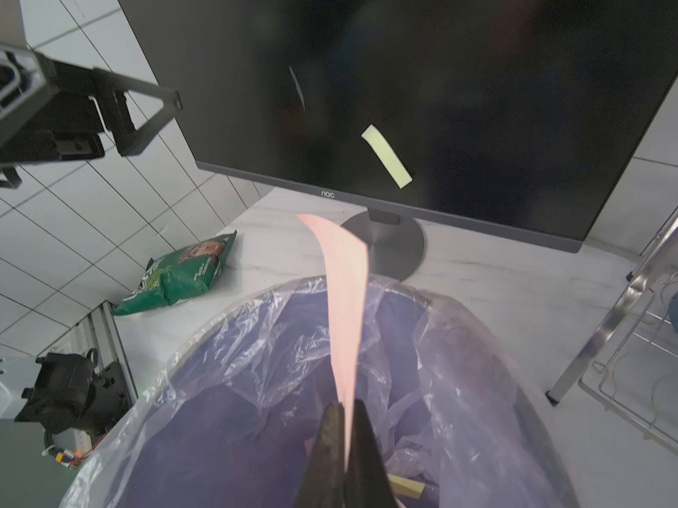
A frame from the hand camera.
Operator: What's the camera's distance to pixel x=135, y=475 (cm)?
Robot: 17.6 cm
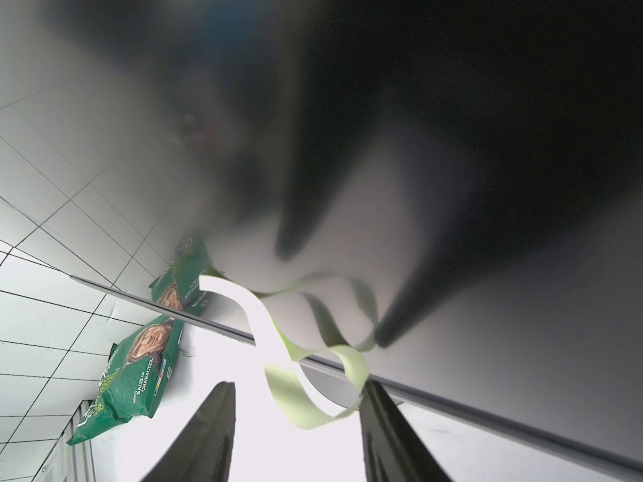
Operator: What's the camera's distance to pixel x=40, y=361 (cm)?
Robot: 48.9 cm
